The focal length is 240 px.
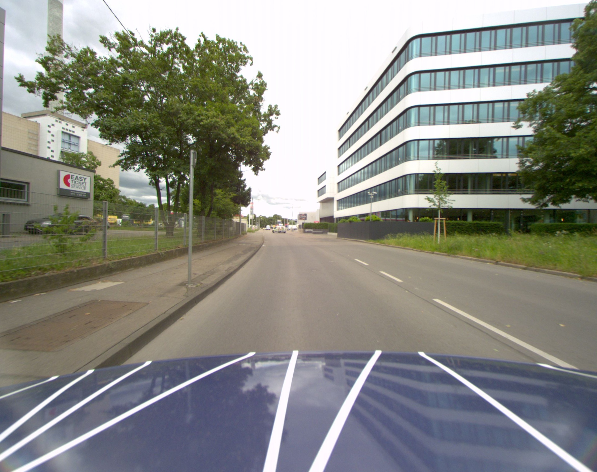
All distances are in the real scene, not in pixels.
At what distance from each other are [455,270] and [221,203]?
20750 millimetres

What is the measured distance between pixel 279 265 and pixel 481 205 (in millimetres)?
23960

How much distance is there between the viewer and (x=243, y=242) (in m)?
22.0

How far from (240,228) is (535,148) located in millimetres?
25927

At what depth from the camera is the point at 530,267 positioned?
8.26 metres

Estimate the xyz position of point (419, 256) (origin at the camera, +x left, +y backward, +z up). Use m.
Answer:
(-6.36, -12.91, -1.06)

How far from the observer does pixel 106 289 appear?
18.6 ft

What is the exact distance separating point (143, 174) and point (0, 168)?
29.7 feet

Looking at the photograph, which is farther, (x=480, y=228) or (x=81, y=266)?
(x=480, y=228)

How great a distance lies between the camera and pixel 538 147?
1561 centimetres

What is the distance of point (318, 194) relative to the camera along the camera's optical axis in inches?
2718

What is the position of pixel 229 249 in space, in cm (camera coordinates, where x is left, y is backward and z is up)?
(457, -1623, -84)

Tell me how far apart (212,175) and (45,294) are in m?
11.1

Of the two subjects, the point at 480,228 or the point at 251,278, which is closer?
the point at 251,278

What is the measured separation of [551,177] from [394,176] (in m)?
14.8

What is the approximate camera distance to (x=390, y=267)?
381 inches

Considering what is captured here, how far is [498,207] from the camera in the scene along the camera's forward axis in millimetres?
24163

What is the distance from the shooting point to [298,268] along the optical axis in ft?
31.8

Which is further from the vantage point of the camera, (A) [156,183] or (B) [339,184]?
(B) [339,184]

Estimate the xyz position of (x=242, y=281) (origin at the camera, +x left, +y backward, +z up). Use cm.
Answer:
(172, -763, -141)

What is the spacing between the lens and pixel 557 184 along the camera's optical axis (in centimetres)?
1441

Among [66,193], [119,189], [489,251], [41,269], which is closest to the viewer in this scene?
[41,269]

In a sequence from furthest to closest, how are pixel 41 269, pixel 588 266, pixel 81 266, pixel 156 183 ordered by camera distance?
pixel 156 183 > pixel 588 266 > pixel 81 266 > pixel 41 269
